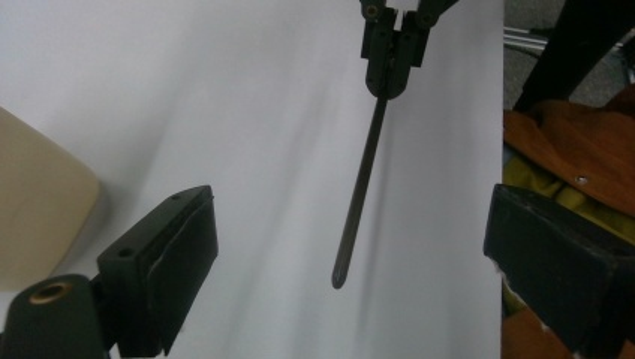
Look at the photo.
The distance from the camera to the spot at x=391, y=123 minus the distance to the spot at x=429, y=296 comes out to 2.0 in.
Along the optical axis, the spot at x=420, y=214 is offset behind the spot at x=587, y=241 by 6.4 in.
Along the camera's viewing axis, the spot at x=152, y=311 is 2.5 in out.
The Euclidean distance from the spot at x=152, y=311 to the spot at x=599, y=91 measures 49.3 in.
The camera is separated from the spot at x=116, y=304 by 2.4 in.
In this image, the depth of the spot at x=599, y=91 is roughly 36.9 in.
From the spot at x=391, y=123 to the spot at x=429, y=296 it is 5.1 in.
